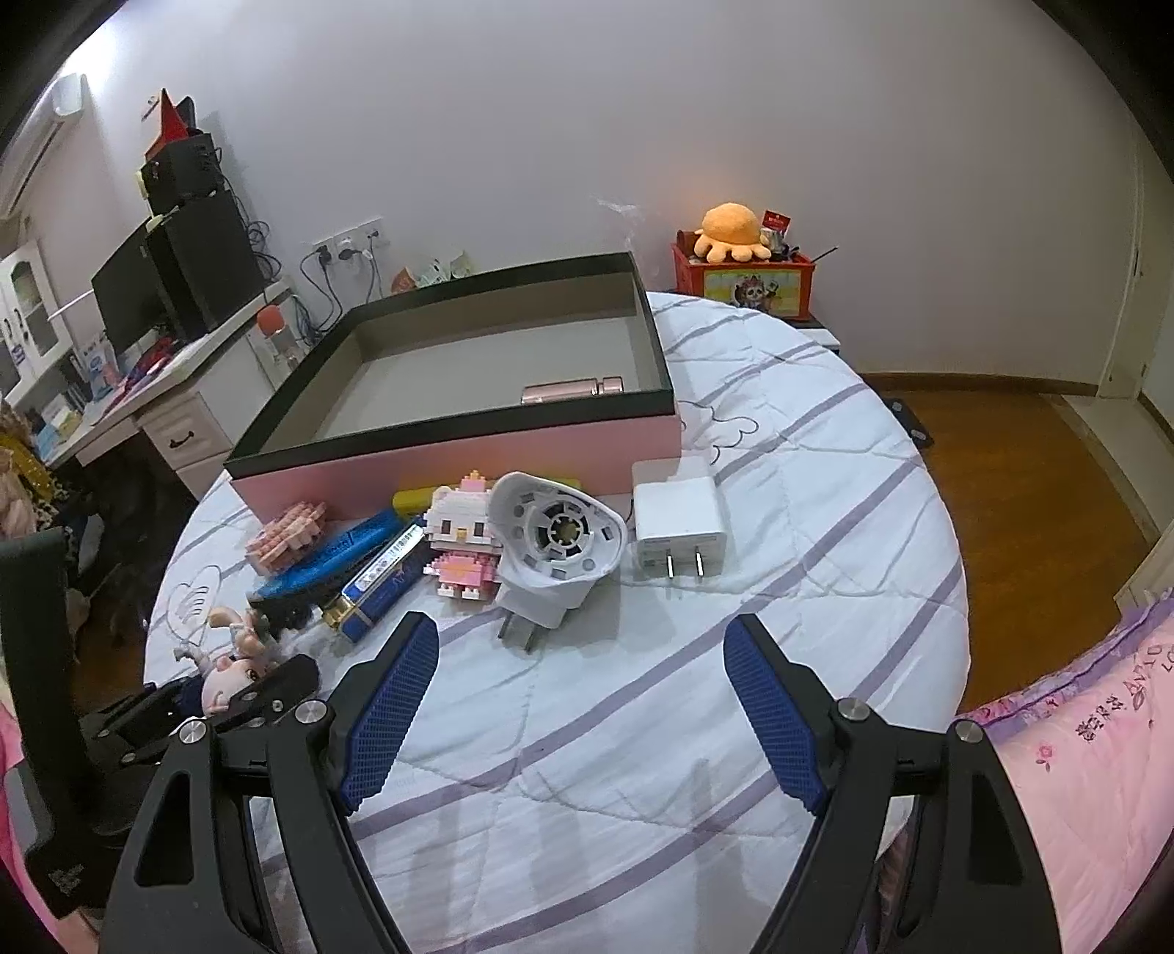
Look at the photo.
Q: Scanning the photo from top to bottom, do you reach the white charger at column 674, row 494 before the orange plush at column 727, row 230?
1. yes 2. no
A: 2
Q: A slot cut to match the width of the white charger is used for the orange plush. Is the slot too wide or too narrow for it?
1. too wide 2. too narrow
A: 2
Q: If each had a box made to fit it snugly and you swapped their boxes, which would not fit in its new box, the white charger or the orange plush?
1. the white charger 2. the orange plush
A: 2
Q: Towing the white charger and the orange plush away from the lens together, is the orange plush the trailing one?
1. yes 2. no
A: 2
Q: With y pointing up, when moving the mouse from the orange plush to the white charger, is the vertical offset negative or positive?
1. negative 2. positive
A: 1
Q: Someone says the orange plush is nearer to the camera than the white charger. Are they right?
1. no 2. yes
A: 1
